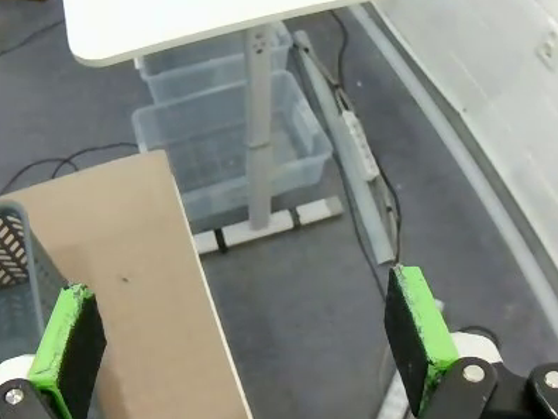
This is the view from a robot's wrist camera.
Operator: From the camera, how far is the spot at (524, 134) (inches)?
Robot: 53.0
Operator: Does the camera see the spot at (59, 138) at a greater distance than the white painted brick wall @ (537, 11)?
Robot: yep
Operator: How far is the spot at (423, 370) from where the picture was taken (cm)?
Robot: 10.3
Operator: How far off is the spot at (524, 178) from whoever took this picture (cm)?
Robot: 141.6
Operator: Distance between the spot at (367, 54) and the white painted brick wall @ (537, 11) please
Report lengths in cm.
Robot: 81.8
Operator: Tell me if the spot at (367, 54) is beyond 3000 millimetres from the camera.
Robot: nope
